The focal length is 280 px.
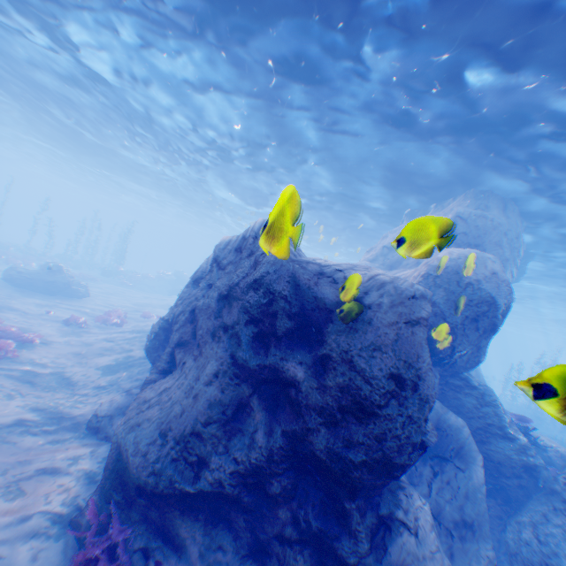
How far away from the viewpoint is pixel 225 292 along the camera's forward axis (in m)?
6.28

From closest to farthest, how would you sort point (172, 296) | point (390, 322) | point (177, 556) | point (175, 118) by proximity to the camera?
point (390, 322) → point (177, 556) → point (175, 118) → point (172, 296)

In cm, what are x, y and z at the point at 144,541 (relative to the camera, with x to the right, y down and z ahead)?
(-239, 446, 488)

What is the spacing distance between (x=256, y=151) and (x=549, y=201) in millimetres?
14336

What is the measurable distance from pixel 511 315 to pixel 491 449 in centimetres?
4652

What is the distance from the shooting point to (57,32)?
1159 centimetres

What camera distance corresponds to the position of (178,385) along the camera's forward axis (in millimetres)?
5793

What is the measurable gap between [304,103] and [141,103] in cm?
967

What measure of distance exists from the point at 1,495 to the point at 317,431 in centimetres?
632

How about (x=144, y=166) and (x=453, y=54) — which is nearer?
(x=453, y=54)

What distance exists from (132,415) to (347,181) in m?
15.5

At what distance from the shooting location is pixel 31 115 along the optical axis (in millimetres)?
22922

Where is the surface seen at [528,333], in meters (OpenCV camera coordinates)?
(52.57, 10.89, 60.62)

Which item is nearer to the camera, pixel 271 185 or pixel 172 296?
pixel 271 185

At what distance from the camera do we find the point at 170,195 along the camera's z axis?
36.5 meters

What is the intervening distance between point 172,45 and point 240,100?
9.84 ft

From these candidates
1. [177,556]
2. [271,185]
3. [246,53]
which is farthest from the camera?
[271,185]

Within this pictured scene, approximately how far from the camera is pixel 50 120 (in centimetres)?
2269

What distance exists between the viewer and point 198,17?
8.73 metres

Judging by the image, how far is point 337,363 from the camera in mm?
4746

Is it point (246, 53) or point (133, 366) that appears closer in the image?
point (246, 53)

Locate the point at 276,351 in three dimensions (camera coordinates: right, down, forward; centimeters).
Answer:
(-13, 130, 537)

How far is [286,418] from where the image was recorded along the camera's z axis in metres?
5.07
